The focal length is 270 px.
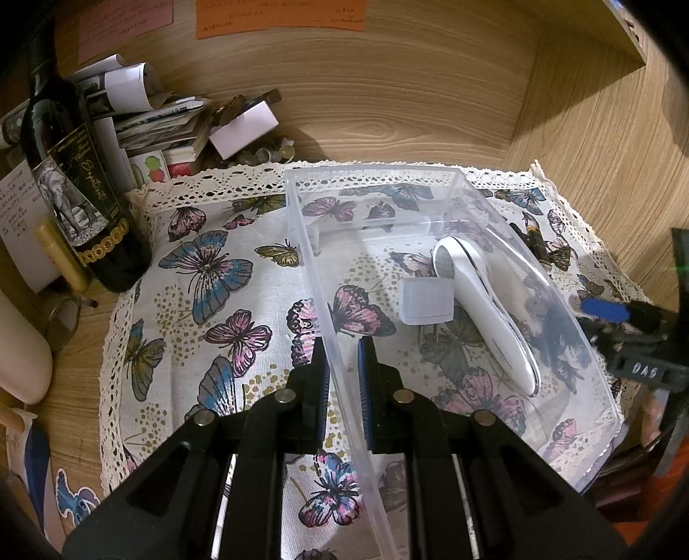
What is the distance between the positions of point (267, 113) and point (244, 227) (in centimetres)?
12.7

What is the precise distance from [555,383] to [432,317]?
14.7cm

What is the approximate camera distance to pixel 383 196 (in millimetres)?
226

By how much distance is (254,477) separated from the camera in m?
0.045

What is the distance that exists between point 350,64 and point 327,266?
10.71 inches

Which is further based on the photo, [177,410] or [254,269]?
[254,269]

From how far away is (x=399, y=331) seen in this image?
0.640 feet

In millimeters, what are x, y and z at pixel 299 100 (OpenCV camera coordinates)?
(-60, -234, 288)

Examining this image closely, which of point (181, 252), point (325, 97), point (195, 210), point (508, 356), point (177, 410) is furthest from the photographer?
point (325, 97)

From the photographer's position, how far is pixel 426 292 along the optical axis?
0.165 meters

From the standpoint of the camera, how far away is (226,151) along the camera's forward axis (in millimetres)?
243

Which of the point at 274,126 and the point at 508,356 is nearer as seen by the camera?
the point at 508,356

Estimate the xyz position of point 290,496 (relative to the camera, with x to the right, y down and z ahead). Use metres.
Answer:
(-0.032, 0.128, 0.114)

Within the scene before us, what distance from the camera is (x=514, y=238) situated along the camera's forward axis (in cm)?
17.3

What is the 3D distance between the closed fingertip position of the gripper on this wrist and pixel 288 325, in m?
0.071

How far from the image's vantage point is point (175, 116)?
0.173m

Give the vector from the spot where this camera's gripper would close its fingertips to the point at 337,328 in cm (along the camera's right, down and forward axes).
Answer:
(-0.5, 0.3, 6.3)

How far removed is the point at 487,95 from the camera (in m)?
0.319

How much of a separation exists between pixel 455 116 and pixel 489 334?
36.2cm

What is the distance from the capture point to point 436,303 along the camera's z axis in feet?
0.546

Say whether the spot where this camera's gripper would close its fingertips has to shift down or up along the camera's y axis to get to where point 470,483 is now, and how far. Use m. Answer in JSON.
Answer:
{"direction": "down", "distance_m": 0.022}

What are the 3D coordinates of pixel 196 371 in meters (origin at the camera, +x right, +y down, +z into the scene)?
(-0.104, 0.066, 0.157)

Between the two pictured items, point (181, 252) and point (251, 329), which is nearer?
point (251, 329)

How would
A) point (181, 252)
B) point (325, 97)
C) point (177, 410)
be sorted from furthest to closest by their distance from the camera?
point (325, 97), point (181, 252), point (177, 410)

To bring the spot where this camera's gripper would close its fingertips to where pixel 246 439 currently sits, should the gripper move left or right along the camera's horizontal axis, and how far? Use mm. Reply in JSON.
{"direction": "left", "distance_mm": 26}

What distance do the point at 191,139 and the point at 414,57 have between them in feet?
1.012

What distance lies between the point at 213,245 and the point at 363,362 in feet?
0.636
